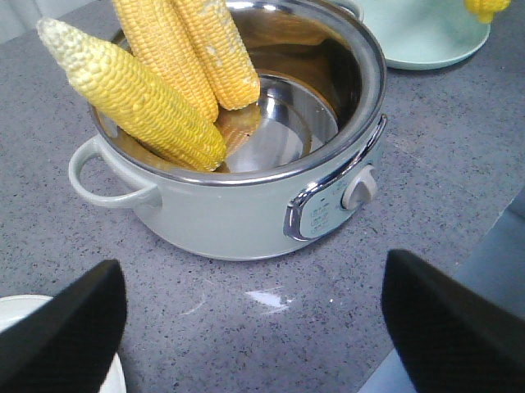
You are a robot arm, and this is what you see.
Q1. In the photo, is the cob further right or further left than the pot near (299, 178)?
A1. left

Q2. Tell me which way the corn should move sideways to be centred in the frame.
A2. right

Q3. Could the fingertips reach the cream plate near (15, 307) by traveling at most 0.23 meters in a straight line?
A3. no

